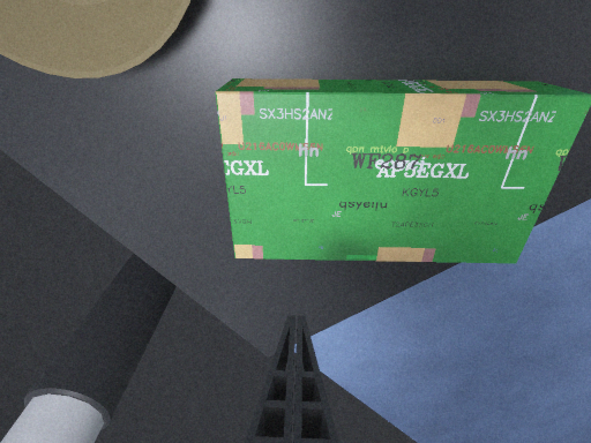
What distance is the box at <391, 166> from the camera at? No need to be exact. 16 centimeters
farther from camera: pixel <440, 332> or pixel <372, 14>? Pixel <440, 332>
Which is nearer to us in this shot, pixel <203, 62> or pixel <67, 275>? Pixel <203, 62>
Which is the more faraway one, pixel <436, 380> or pixel <74, 115>? Pixel <436, 380>
What's the straight distance from pixel <372, 14> over to the box at <391, 166>? No need to be exact. 8 centimeters
Camera distance of pixel <461, 187>? No need to be exact. 17 centimeters
Estimate, in the real 3D scene, the distance from pixel <440, 332> to pixel <74, 115>. No need to be exact. 33 centimeters
What's the spatial distance between pixel <436, 380> and pixel <67, 275>? No need to be exact. 150 centimeters
